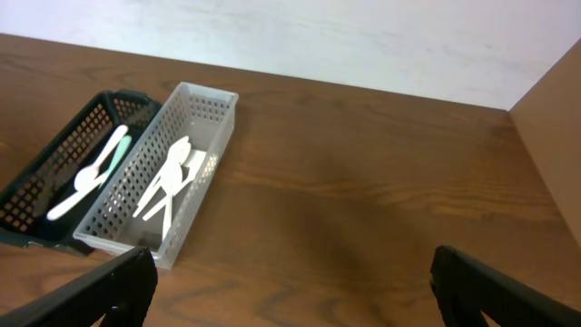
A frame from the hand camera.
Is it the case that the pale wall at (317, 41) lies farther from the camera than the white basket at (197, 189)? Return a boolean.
True
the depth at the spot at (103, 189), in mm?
428 millimetres.
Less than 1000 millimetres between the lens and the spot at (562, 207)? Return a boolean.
True
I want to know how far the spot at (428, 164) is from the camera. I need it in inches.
24.9 inches.
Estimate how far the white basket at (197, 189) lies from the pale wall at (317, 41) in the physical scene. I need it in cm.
44.0 centimetres.
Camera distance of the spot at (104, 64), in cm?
74.5 centimetres.
